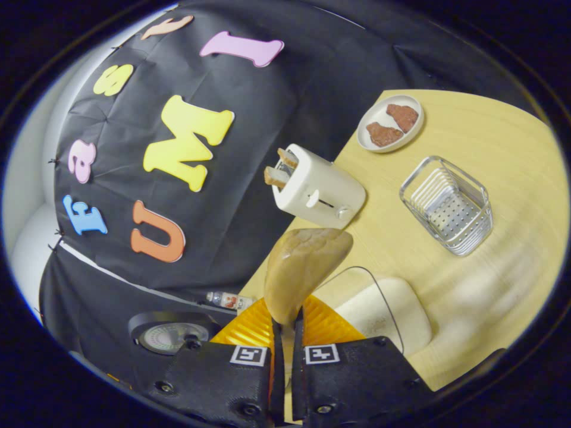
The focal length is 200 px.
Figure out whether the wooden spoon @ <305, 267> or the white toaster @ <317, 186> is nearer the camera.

The wooden spoon.

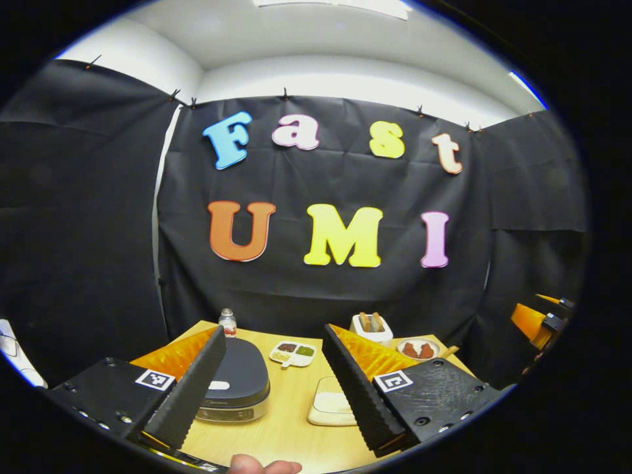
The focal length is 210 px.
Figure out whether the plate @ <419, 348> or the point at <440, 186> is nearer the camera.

The plate @ <419, 348>.

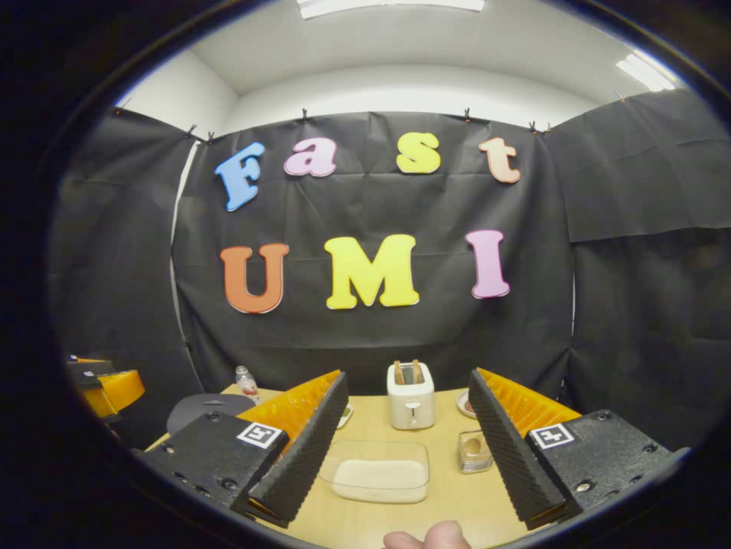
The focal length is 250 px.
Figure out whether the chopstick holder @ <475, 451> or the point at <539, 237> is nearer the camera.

The chopstick holder @ <475, 451>.

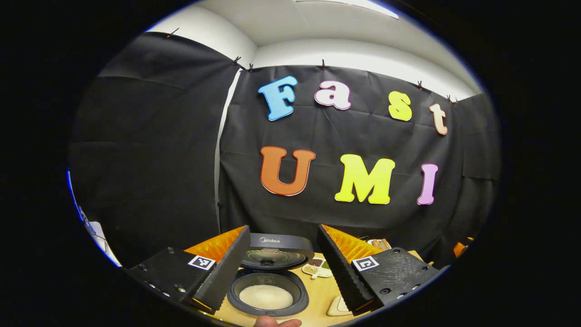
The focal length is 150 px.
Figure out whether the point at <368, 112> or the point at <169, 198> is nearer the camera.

The point at <169, 198>.

